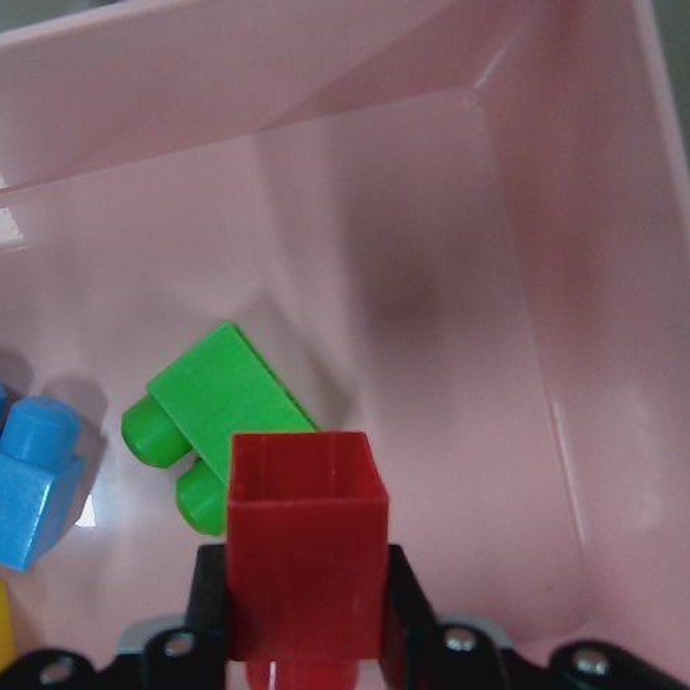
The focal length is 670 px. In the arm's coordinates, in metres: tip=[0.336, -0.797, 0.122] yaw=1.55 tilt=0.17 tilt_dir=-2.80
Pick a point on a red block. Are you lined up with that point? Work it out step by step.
Red block: at (306, 552)
Spot straight below the gripper: (299, 585)
Error right in the image ≈ 0.002 m
Error up in the image ≈ 0.016 m
Image right, in the arm's axes = (cos(yaw), sin(yaw)) = (cos(1.55), sin(1.55)) = (0.021, 1.000)
Image up, in the arm's axes = (-sin(yaw), cos(yaw)) = (-1.000, 0.021)
Move = error right * image right + error up * image up = 0.002 * (0.021, 1.000) + 0.016 * (-1.000, 0.021) = (-0.016, 0.002) m
Goal = tip + move = (0.336, -0.797) + (-0.016, 0.002) = (0.320, -0.795) m
Length of the move = sqrt((-0.016)^2 + 0.002^2) = 0.016 m
Lined up (within 0.02 m)? 0.016 < 0.02, so yes
